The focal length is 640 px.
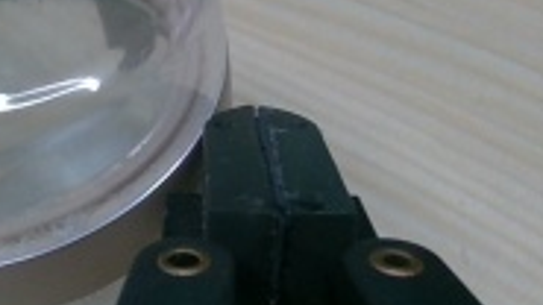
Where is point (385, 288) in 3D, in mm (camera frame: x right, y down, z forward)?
(12, 14, 69)

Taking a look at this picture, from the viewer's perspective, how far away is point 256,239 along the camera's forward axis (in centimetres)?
7.7

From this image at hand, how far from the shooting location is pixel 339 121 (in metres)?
0.215

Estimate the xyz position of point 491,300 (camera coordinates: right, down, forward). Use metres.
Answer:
(0.059, 0.040, 0.182)

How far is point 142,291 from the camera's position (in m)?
0.065

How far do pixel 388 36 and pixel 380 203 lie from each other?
0.072 m

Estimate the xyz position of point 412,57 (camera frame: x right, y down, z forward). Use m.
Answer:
(0.049, -0.034, 0.232)

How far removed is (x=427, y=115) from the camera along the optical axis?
0.218 meters

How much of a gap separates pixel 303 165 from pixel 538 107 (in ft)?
0.514

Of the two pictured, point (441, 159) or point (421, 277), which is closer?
point (421, 277)

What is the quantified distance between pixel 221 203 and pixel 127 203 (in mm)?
28

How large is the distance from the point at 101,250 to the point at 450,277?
56mm

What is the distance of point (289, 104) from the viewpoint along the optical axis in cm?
21.8

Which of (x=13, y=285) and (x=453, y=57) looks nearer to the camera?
(x=13, y=285)

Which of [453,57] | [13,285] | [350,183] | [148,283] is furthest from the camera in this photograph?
[453,57]

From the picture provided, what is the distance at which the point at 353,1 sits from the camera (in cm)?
24.9

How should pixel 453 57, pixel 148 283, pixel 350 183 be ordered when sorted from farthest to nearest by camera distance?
pixel 453 57 > pixel 350 183 > pixel 148 283

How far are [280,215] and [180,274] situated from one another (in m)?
0.015

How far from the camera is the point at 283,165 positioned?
89 millimetres

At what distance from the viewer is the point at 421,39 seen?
0.238 metres

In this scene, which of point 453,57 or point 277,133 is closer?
point 277,133

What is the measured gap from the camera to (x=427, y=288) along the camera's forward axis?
7.0cm
